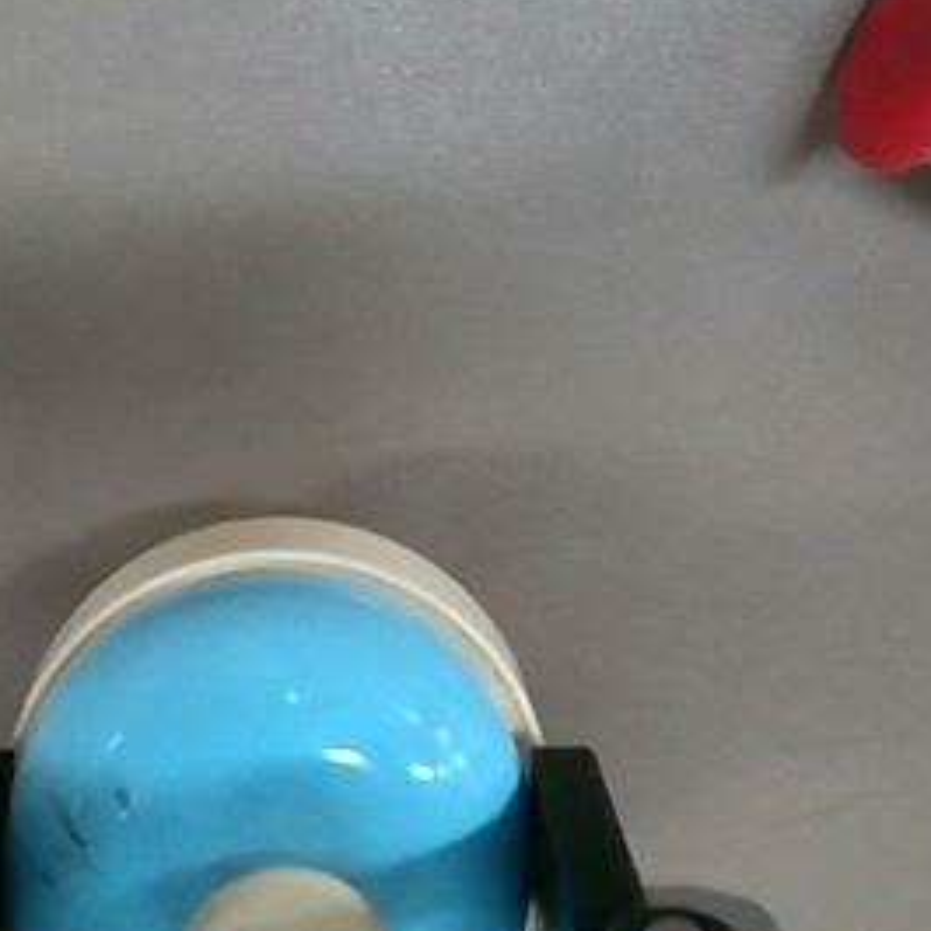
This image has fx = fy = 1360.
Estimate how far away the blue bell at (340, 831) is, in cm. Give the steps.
True size ~ 5.3 cm
Edges: (8, 808), (528, 845)
Size in the image = sqrt((528 - 8)**2 + (845 - 808)**2) = 521 px
Distance from the camera = focal length * true size / size in the image = 1360 * 5.3 / 521 = 13.8 cm
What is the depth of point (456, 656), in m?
0.145
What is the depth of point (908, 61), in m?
0.167
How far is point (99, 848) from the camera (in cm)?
13.0
